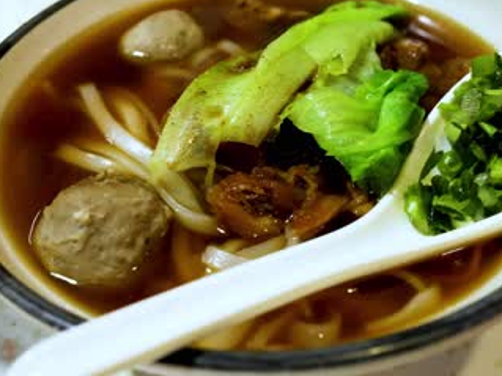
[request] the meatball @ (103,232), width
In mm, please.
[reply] 38 millimetres
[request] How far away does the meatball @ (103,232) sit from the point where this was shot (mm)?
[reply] 293 millimetres
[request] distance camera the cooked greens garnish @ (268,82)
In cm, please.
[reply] 33.3 centimetres
